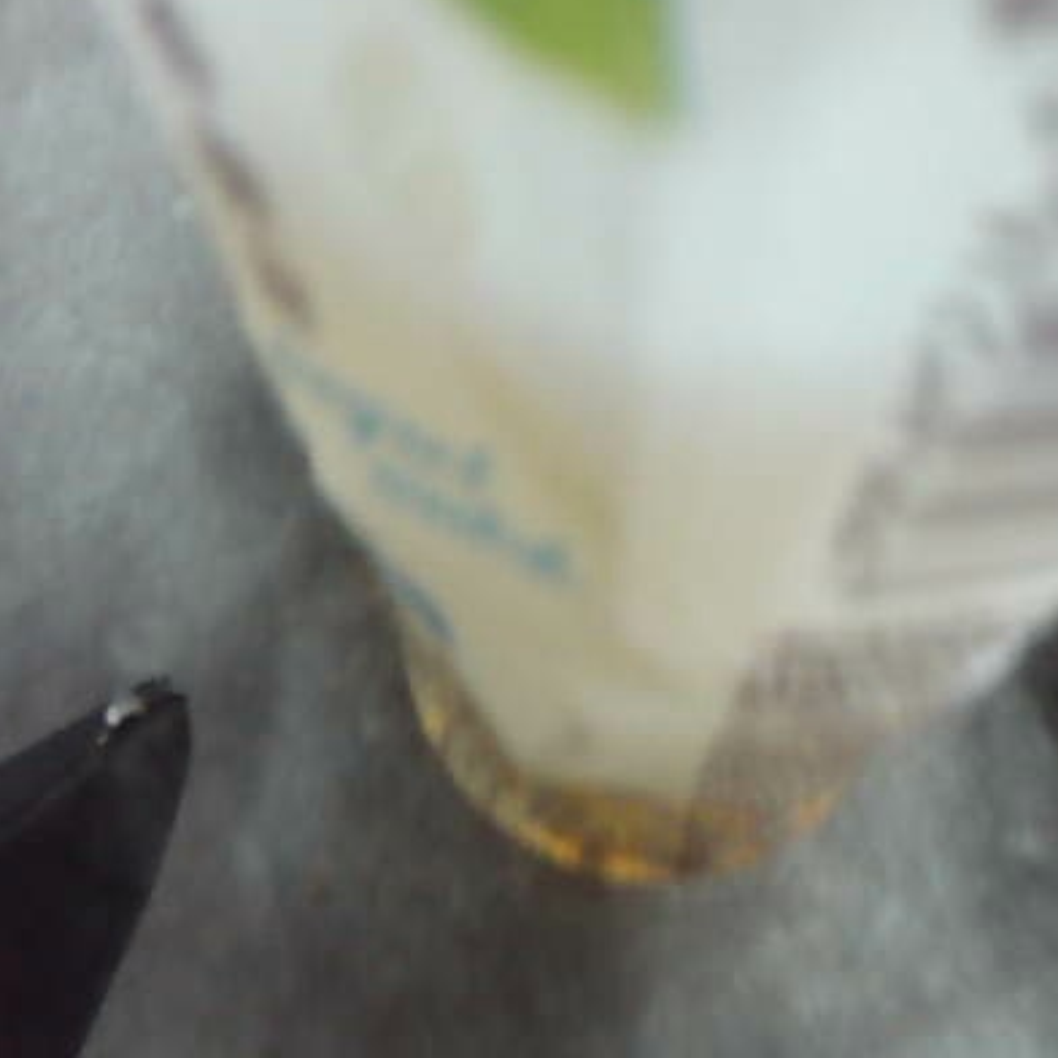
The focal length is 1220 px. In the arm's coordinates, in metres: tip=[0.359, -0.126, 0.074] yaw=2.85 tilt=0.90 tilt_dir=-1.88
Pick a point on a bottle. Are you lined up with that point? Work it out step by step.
Bottle: at (654, 303)
Going straight down, the gripper lands at: (657, 707)
Gap right in the picture ≈ -0.002 m
Gap up in the picture ≈ -0.006 m (measured parallel to the ground, though from here the point appears above the landing spot)
Picture right, in the arm's axes = (cos(yaw), sin(yaw)) = (cos(2.85), sin(2.85)) = (-0.958, 0.287)
Picture up, in the arm's axes = (-sin(yaw), cos(yaw)) = (-0.287, -0.958)
Move = gap right × picture right + gap up × picture up = -0.002 × (-0.958, 0.287) + (-0.006) × (-0.287, -0.958) = (0.004, 0.005) m
Goal = tip + move = (0.359, -0.126) + (0.004, 0.005) = (0.363, -0.121) m
Length of the move = √(0.004² + 0.005²) = 0.006 m
Lined up (within 0.02 m)? 0.006 < 0.02, so yes
